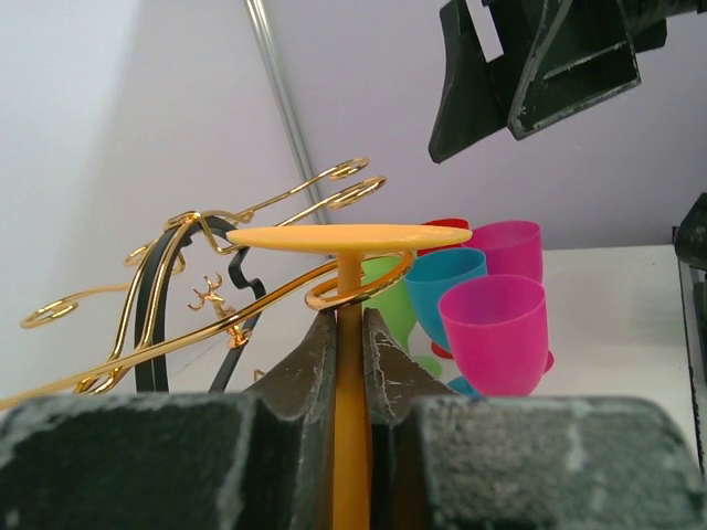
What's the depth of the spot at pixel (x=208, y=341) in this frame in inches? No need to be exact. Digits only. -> 32
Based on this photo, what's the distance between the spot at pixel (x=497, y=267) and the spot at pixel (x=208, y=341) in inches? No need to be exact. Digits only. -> 23
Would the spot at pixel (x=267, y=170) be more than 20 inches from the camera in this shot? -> Yes
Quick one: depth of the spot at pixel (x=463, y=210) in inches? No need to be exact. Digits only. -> 35
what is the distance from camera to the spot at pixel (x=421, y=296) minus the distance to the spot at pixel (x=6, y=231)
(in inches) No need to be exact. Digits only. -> -6
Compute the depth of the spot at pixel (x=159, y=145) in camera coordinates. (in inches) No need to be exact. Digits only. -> 29
